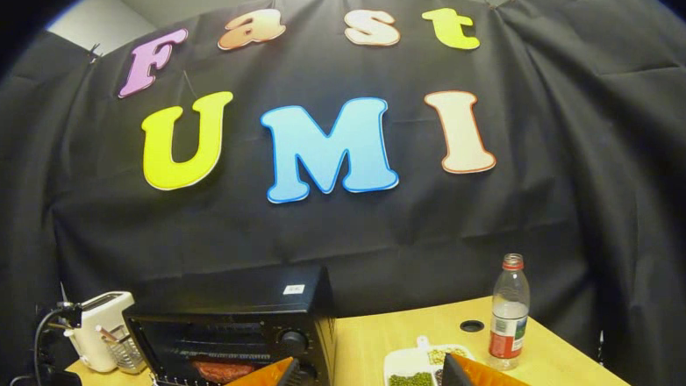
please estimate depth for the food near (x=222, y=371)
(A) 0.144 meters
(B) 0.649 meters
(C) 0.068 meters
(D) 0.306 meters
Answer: D
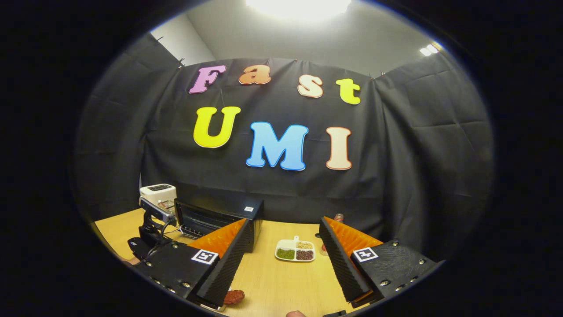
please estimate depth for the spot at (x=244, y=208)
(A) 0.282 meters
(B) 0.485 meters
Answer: B
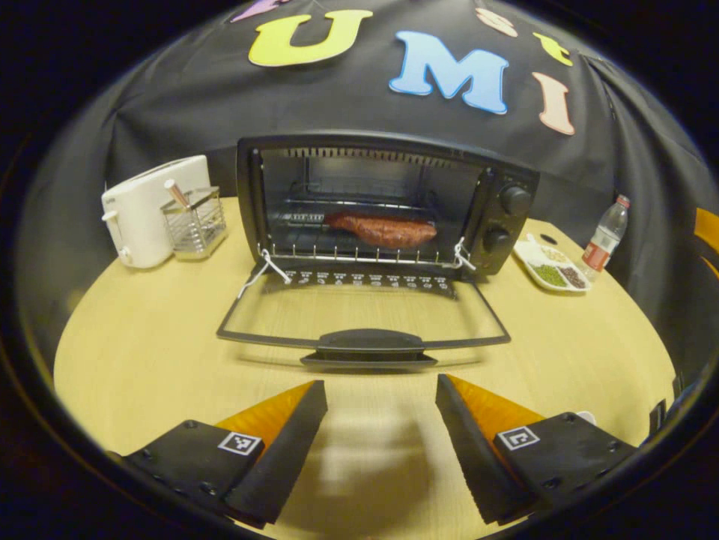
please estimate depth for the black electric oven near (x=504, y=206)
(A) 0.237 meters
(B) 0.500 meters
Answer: A
